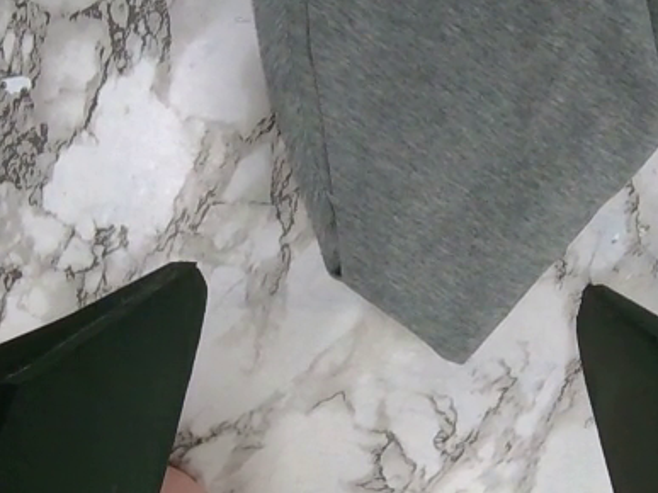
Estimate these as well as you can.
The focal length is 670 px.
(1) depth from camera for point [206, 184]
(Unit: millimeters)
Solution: about 236 mm
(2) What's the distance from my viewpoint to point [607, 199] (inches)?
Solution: about 8.9 in
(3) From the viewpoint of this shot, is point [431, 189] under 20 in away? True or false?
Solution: true
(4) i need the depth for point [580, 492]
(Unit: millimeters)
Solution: about 288 mm
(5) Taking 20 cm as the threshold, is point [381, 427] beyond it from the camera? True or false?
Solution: true
